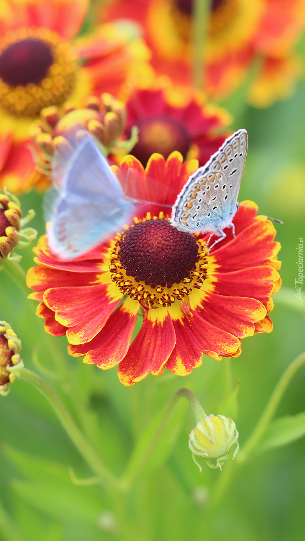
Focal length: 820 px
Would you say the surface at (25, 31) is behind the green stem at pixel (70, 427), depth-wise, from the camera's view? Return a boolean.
True
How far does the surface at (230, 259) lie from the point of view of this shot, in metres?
0.169 m
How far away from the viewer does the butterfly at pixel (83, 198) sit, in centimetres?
16.6 cm
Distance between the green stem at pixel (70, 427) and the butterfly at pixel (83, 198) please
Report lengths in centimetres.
4.6 cm
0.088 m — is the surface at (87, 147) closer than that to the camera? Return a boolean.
False
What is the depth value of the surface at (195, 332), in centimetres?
15.9 cm
